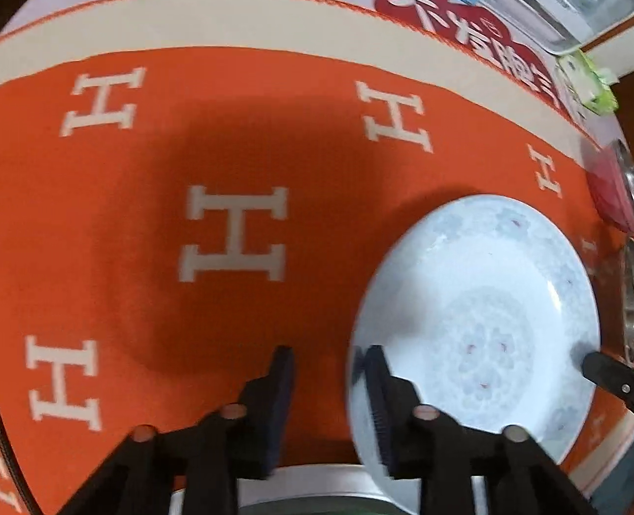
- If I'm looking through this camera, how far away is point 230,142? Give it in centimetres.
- 13.8 centimetres.
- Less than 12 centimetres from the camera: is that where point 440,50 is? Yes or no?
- No.
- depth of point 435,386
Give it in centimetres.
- 13.7 centimetres.
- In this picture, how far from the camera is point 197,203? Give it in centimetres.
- 12.9 centimetres.
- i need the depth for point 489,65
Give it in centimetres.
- 22.5 centimetres.
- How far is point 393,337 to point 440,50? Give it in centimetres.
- 24.0 centimetres.
